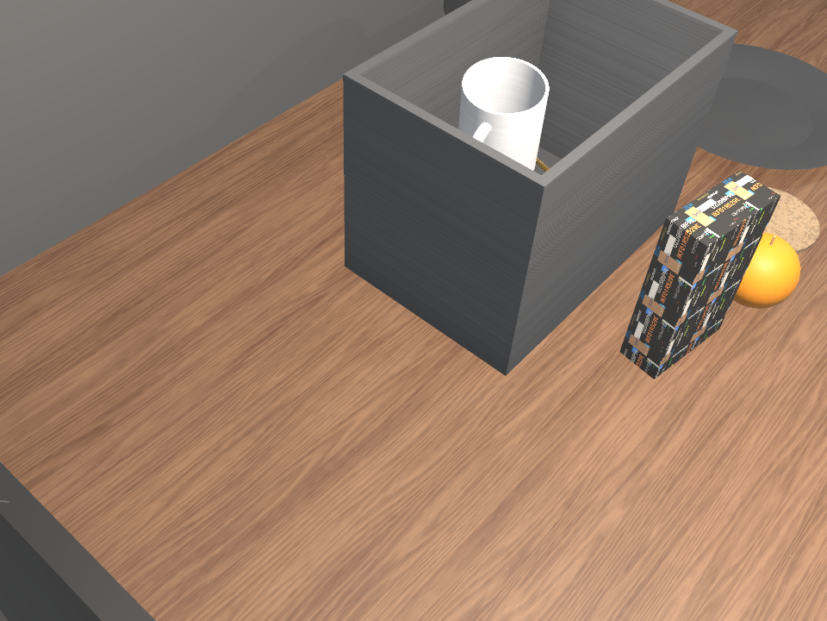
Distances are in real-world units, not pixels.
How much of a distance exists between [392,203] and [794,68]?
2.166ft

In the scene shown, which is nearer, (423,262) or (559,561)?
(559,561)

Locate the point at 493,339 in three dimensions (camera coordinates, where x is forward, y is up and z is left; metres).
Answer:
(0.788, -0.025, -0.070)

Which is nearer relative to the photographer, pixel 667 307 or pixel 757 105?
pixel 667 307

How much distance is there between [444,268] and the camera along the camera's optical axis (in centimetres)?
77.8

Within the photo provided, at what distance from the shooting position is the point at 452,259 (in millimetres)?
763

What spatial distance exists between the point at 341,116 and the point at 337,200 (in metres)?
0.148

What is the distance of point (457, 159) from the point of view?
2.263ft

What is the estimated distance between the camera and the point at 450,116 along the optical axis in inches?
34.48

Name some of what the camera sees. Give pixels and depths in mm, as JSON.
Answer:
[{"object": "plate", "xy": [768, 111], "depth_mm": 1097}]

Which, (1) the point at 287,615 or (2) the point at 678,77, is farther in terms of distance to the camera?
(2) the point at 678,77

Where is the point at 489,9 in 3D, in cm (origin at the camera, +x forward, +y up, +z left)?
(82.8, 27.8, -7.0)

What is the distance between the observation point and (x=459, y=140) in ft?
2.216

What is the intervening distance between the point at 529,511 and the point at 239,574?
0.755 feet

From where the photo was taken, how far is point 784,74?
114.2 centimetres

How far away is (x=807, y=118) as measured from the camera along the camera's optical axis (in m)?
1.091

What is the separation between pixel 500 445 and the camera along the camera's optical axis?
756mm

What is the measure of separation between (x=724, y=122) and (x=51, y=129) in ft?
2.596
